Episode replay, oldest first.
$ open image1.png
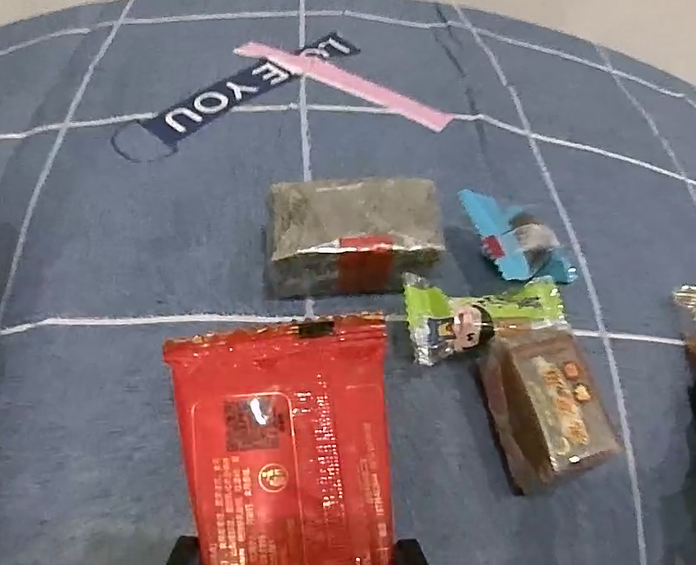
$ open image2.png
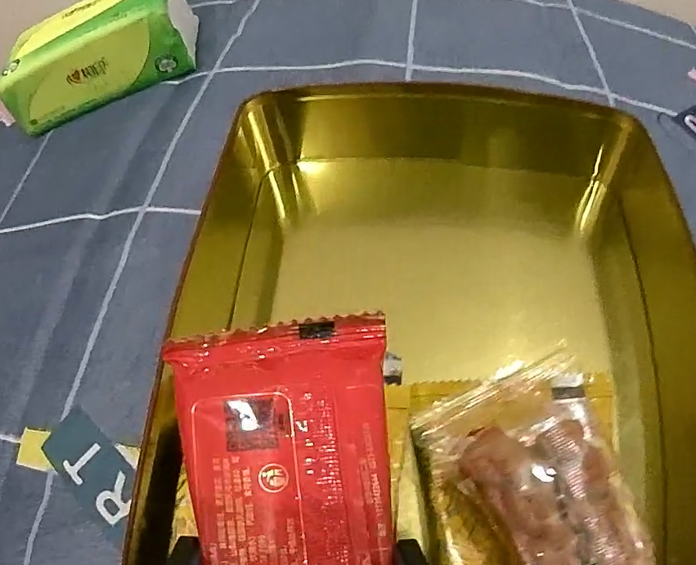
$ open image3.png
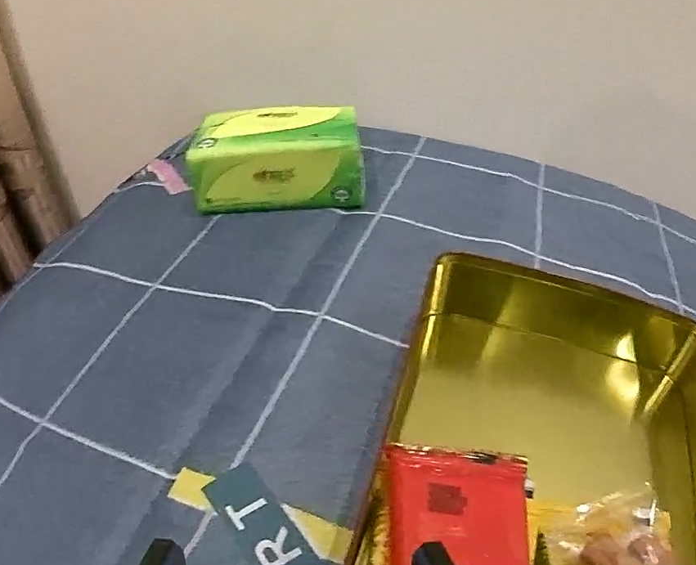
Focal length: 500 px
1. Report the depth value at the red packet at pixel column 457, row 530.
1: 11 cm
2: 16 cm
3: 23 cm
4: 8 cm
2
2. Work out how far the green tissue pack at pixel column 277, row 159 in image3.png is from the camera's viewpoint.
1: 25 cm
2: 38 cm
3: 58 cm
2
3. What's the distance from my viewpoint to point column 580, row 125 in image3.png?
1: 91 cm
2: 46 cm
2
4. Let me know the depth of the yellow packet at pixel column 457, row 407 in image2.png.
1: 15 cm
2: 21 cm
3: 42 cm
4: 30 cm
1
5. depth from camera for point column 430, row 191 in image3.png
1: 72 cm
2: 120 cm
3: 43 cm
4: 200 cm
3
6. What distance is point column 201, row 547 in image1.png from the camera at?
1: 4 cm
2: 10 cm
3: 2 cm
2
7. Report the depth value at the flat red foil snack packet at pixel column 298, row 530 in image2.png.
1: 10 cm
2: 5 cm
1
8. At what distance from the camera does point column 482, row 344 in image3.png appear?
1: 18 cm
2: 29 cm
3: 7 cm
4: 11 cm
2
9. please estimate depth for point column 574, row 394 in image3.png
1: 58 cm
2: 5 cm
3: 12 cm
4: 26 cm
4
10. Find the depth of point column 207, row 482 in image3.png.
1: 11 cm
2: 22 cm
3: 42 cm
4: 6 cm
2
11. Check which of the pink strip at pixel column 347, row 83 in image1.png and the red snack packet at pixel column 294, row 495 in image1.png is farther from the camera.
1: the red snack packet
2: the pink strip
2
